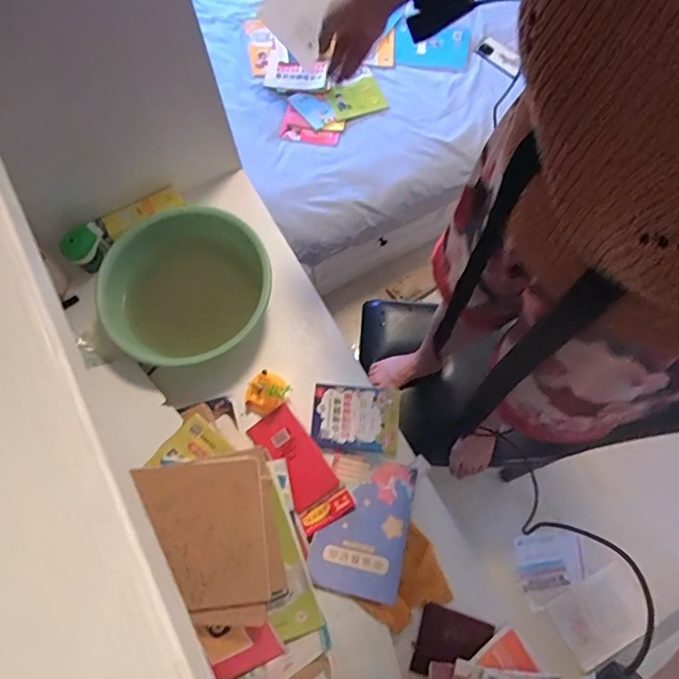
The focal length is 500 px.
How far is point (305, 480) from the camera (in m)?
0.811
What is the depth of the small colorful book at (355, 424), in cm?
85.2
